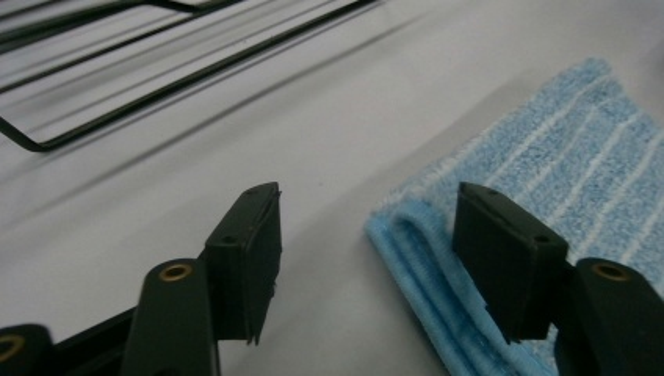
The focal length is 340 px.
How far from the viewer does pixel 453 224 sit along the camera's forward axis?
0.100 meters

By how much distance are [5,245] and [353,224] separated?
130mm

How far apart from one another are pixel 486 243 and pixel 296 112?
111 millimetres

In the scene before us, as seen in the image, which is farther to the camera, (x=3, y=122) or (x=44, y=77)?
(x=44, y=77)

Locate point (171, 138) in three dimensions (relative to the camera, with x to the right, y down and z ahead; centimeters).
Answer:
(-7.2, -2.2, 15.2)

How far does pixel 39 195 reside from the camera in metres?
0.134

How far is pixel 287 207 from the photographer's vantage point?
142mm

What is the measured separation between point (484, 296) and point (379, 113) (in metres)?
0.108

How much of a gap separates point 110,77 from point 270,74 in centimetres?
7.7

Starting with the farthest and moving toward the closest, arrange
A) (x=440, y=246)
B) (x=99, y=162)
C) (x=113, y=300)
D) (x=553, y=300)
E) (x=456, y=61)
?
(x=456, y=61) → (x=99, y=162) → (x=113, y=300) → (x=440, y=246) → (x=553, y=300)

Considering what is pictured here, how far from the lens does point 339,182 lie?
15.0cm

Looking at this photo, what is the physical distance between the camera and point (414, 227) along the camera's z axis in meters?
0.105

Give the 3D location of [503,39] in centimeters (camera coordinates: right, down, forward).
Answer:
(10.3, -9.0, 20.4)

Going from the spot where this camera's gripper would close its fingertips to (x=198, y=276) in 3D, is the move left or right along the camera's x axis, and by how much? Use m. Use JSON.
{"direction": "left", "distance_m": 0.035}

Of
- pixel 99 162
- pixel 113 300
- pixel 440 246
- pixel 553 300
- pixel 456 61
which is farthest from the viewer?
pixel 456 61

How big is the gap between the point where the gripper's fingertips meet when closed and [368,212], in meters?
0.032

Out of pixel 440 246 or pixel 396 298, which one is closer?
pixel 440 246

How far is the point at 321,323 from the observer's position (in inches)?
4.85

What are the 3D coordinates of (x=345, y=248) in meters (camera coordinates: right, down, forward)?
(0.005, 0.024, 0.136)

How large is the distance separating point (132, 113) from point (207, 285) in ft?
0.420

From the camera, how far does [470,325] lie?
9.7 cm

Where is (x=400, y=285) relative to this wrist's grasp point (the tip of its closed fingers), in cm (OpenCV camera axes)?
(1.5, 2.8, 1.2)

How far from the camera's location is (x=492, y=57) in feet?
0.643

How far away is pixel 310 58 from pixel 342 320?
0.432ft

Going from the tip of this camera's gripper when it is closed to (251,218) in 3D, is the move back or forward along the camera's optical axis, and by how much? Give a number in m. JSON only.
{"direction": "back", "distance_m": 0.034}

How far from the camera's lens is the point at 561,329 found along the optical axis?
0.065 metres

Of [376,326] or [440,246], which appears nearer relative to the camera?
[440,246]
